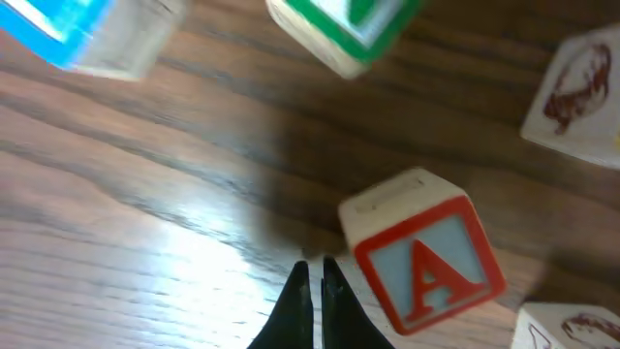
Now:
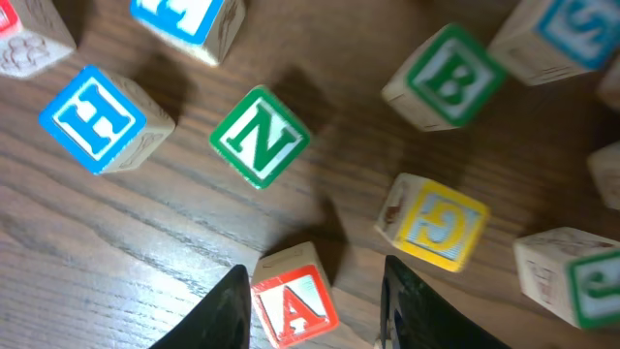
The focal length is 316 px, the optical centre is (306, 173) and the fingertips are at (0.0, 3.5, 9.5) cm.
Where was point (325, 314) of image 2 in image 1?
[485, 276]
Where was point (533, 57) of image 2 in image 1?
out of view
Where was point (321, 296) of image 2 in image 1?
[476, 247]
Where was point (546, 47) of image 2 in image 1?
out of view
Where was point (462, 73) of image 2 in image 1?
out of view
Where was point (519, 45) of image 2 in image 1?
out of view
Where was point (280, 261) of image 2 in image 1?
[386, 199]
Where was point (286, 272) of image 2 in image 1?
[411, 215]
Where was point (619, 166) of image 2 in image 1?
out of view
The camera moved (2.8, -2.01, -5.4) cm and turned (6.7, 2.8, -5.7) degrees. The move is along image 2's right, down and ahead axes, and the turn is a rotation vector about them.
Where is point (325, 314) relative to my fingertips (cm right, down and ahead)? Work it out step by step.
Match in image 1: (485, 276)
Lens distortion: small
Without the rotation = (485, 276) rotated by (-6.7, -2.8, 5.7) degrees = (460, 333)
Parallax in x = 460 - 325 = 135 px
Pixels from centre = 460 - 306 = 154 px
Depth = (focal length × move right - pixels from centre × move ahead) / parallax = (316 × 2.8 - 154 × (-5.4)) / 135 = (884.8 - (-831.6)) / 135 = 1716.4 / 135 = 12.7 cm
Right of the camera = (x - centre x) × depth / focal length = (325 - 306) × 12.7 / 316 = 0.8 cm
Down from the camera = (y - centre y) × depth / focal length = (314 - 173) × 12.7 / 316 = 5.7 cm
Offset = (right, down, depth) - fingertips = (0.8, 5.7, 12.7) - (0.0, 3.5, 9.5) = (0.8, 2.2, 3.2) cm
Is that point where the fingertips would close? no
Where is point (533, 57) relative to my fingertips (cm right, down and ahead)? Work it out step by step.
Match in image 1: out of view, so can't triangulate
Depth ≈ 13.2 cm
Right of the camera = (x - centre x) × depth / focal length = (533 - 306) × 13.2 / 316 = 9.5 cm
Down from the camera = (y - centre y) × depth / focal length = (57 - 173) × 13.2 / 316 = -4.8 cm
Offset = (right, down, depth) - fingertips = (9.5, -4.8, 13.2) - (0.0, 3.5, 9.5) = (9.5, -8.3, 3.7) cm
Is that point where the fingertips would close? no
